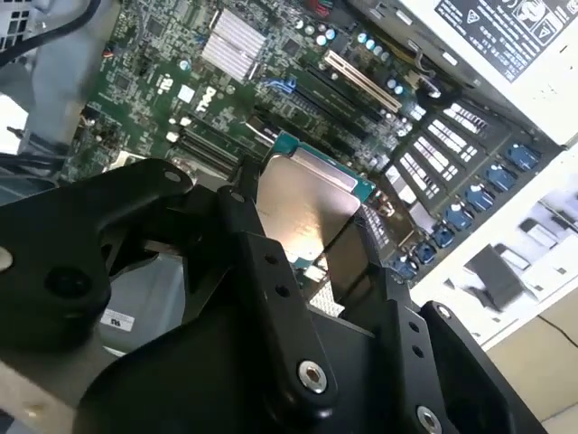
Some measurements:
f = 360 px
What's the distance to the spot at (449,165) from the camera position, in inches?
About 11.8 in
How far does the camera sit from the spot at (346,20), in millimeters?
About 306 mm
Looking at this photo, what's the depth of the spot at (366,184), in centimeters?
About 14.3 cm
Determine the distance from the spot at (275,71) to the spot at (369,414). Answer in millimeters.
About 313 mm
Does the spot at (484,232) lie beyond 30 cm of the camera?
Nope
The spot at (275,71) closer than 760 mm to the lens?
Yep
